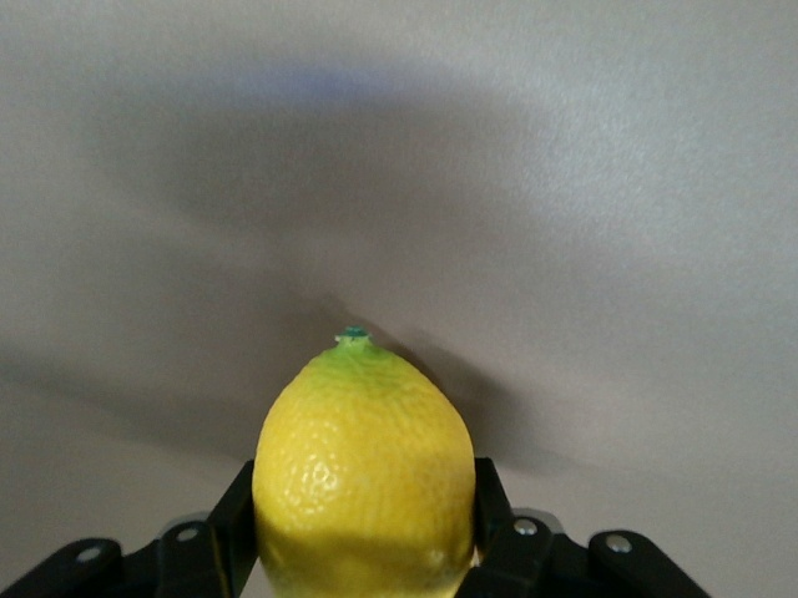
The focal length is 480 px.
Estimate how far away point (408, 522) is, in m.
0.112
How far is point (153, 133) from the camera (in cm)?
14.1
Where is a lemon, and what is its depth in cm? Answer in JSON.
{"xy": [364, 474], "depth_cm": 11.3}
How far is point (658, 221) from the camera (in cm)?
13.7
